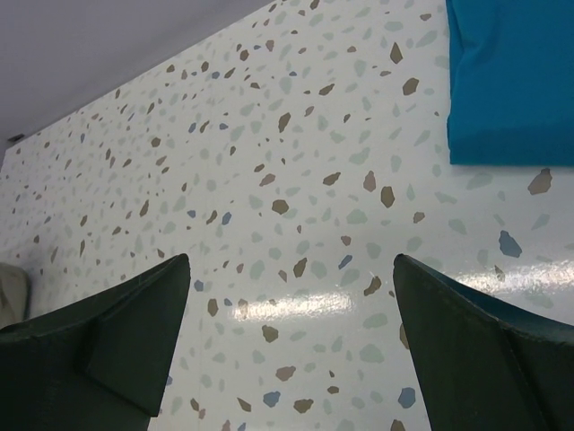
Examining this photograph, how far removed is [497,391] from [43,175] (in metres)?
0.783

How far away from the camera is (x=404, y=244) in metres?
0.299

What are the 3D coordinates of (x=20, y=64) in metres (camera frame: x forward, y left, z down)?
(0.599, 0.471, -0.269)

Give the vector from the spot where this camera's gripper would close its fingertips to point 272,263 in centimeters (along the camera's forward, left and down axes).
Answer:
(20.8, 2.1, 2.5)

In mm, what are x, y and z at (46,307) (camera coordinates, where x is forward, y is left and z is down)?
(529, 376, 131)

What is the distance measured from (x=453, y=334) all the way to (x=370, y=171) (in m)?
0.252

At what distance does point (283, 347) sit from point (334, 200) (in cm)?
14.6

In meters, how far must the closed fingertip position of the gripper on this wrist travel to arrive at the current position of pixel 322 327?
0.183

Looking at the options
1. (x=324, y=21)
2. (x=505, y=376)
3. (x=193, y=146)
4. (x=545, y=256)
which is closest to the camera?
(x=505, y=376)

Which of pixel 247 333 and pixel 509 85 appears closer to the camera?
pixel 509 85

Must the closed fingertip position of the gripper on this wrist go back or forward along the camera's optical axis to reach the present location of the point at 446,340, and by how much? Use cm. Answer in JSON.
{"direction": "back", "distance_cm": 5.1}

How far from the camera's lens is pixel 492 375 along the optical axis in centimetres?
7.6

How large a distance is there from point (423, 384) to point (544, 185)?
22.0 centimetres

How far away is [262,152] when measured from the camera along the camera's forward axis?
405mm

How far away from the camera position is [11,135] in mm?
787

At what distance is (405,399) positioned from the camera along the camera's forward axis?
26.6cm

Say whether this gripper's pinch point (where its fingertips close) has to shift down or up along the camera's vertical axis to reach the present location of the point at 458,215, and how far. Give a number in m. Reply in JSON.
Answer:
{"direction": "up", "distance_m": 0.023}

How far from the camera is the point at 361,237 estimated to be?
0.319 meters

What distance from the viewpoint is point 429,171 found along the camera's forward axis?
0.306m

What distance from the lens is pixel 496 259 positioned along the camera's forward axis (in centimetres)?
26.3

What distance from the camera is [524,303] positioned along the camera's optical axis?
0.247m

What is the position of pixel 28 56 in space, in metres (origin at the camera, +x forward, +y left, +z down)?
(0.586, 0.446, -0.276)

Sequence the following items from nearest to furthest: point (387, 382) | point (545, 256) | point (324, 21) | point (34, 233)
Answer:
point (545, 256) < point (387, 382) < point (324, 21) < point (34, 233)

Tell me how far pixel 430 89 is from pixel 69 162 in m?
0.601

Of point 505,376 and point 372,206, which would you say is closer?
point 505,376

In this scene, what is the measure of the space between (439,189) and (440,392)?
0.224m
